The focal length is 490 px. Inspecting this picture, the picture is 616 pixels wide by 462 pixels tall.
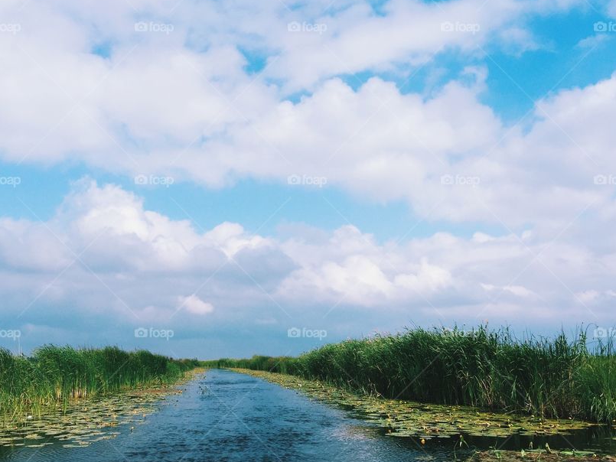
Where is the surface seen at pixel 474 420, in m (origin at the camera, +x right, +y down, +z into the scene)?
(4.08, 4.67, 12.34)

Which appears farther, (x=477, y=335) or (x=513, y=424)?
(x=477, y=335)

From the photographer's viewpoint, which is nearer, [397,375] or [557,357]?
[557,357]

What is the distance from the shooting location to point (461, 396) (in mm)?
15937

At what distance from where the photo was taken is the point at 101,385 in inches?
835

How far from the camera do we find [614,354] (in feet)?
47.0

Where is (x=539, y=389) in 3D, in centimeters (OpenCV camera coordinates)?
(607, 419, 1324)

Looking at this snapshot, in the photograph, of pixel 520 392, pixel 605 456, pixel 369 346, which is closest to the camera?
pixel 605 456

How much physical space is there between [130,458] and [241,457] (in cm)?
192

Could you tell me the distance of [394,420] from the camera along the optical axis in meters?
12.9

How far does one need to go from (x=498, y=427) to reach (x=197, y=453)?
6609mm

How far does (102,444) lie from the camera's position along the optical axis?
9.70 metres

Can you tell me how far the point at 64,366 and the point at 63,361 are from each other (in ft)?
0.71

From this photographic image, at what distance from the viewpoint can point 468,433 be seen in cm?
1070

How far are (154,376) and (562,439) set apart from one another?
1073 inches

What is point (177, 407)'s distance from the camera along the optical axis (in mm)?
16564

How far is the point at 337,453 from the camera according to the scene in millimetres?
9144

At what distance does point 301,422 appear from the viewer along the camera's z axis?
1306 cm

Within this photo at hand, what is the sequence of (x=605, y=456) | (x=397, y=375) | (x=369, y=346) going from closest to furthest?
(x=605, y=456)
(x=397, y=375)
(x=369, y=346)

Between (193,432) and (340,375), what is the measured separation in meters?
15.5

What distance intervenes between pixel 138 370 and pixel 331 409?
52.8ft

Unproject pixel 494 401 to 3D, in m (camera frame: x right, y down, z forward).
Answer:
(5.33, 4.88, 14.35)

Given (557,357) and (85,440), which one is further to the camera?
(557,357)
